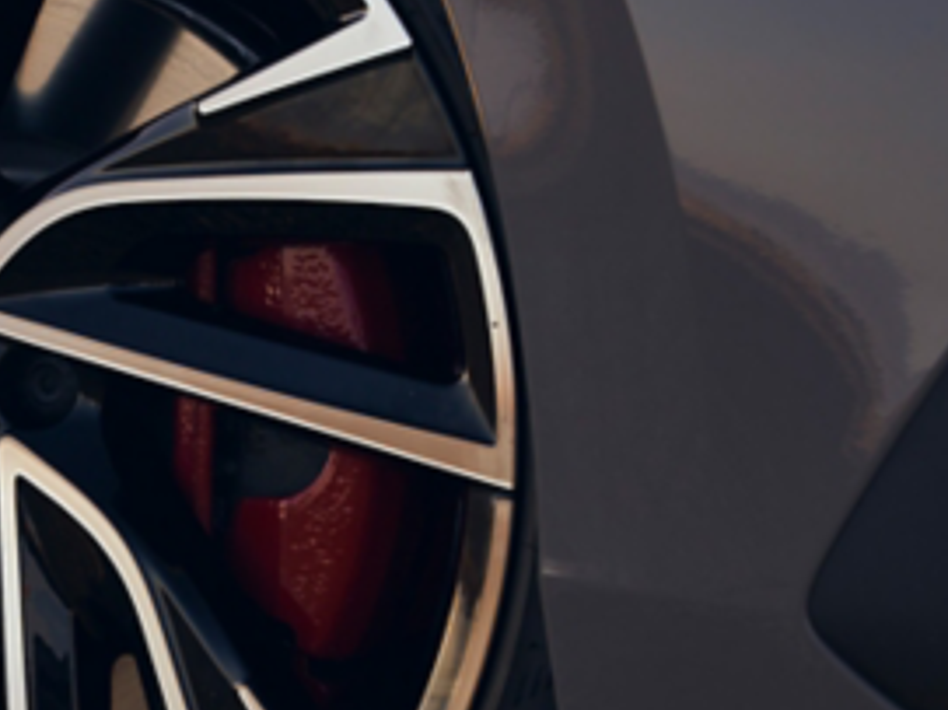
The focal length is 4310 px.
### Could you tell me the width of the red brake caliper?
9 centimeters

